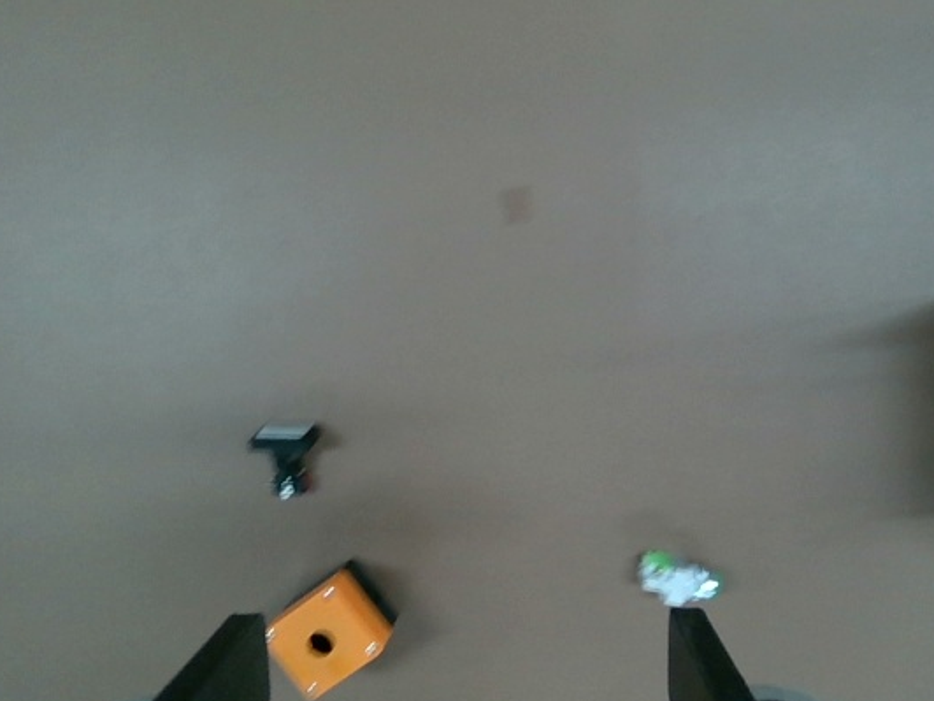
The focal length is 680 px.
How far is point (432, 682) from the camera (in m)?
0.621
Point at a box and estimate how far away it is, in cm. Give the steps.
Pixel: (329, 633)
Endpoints: (281, 669), (376, 599)
Size in pixels = sqrt((376 - 281)**2 + (669 - 599)**2) = 118 px
Actual size ~ 9.4 cm
Depth = focal length * actual size / size in pixels = 680 * 9.4 / 118 = 54.2 cm
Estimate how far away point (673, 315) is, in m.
0.572
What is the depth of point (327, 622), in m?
0.554
